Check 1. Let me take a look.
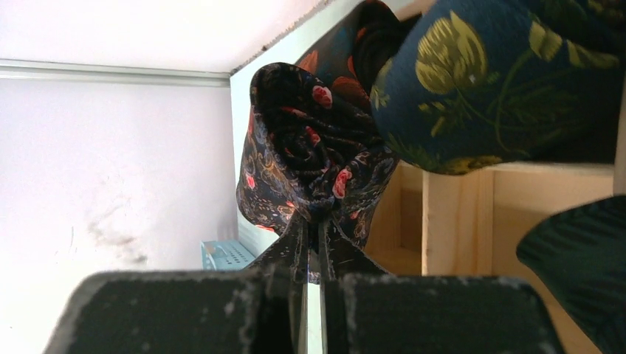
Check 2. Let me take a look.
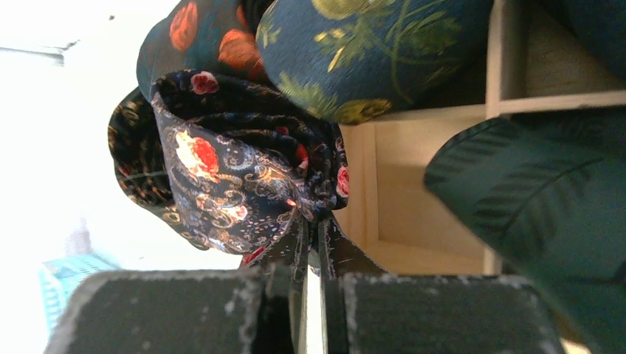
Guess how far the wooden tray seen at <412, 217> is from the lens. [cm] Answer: That's 18.2 centimeters.
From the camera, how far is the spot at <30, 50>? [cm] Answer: 57.5 centimeters from the camera.
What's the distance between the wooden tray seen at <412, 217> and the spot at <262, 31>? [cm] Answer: Close to 12.7 centimeters.
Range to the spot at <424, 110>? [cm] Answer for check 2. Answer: 13.2 centimeters from the camera.
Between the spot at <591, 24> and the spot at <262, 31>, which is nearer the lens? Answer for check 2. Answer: Looks like the spot at <591, 24>.
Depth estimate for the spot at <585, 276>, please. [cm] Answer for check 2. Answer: 6.4 centimeters from the camera.
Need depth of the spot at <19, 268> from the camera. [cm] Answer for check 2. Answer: 59.4 centimeters.
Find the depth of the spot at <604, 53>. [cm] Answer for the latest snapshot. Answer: 7.6 centimeters or so.
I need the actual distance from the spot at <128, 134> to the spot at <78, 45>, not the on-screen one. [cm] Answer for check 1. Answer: About 22.6 centimeters, straight-line.
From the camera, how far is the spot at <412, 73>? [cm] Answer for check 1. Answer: Depth: 10.7 centimeters.
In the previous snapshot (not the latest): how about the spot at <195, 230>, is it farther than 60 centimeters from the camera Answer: yep
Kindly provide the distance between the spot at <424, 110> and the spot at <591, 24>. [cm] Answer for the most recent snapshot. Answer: About 6.1 centimeters.
